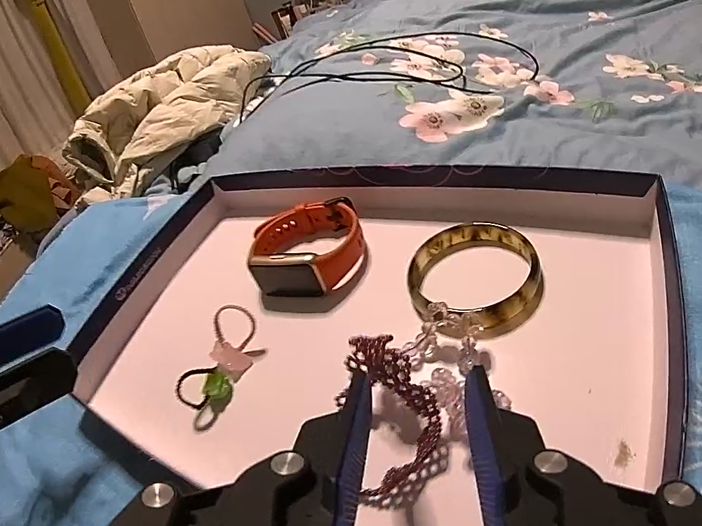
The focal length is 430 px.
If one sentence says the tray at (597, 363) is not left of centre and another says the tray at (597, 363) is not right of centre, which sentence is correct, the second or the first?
The first.

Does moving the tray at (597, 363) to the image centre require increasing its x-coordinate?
No.

